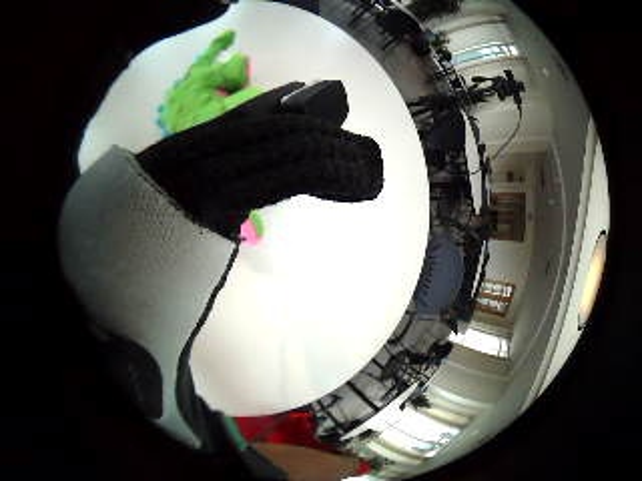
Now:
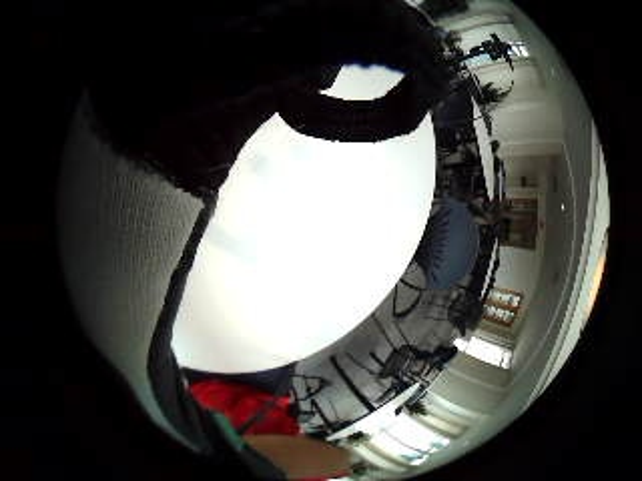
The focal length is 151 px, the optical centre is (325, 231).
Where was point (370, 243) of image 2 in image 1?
[366, 332]
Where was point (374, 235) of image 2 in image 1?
[369, 326]
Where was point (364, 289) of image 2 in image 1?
[361, 358]
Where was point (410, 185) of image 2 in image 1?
[402, 273]
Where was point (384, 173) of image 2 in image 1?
[380, 275]
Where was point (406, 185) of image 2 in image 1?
[398, 275]
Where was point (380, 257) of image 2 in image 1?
[373, 336]
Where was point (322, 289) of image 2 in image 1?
[331, 367]
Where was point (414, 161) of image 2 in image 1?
[408, 247]
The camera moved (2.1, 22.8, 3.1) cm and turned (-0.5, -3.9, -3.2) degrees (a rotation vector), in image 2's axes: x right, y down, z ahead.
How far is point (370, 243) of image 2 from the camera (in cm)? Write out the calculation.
In image 1: (366, 332)
Lens distortion: too large to triangulate
Depth by eye ≈ 28.4 cm
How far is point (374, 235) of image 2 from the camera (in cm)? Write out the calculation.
In image 1: (369, 326)
Lens distortion: too large to triangulate
Depth by eye ≈ 28.6 cm
